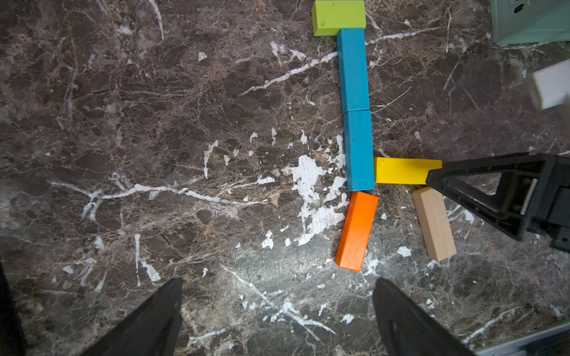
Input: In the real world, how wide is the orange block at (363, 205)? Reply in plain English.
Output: That'd be about 3.3 cm.
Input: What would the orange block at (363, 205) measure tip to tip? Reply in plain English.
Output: It comes to about 9.0 cm.
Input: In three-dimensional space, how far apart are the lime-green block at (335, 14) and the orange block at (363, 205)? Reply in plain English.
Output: Around 21.4 cm.
